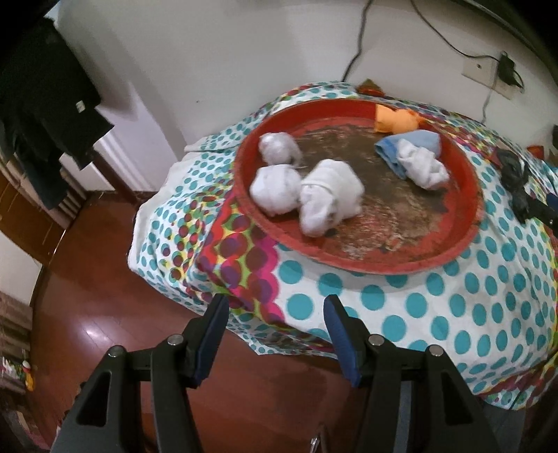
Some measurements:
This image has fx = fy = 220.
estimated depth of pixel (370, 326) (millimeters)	164
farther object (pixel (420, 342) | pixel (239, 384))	pixel (239, 384)
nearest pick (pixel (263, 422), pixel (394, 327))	pixel (394, 327)
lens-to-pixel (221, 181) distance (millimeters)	456
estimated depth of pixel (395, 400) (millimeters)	42
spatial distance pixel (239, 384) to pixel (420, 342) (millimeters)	736
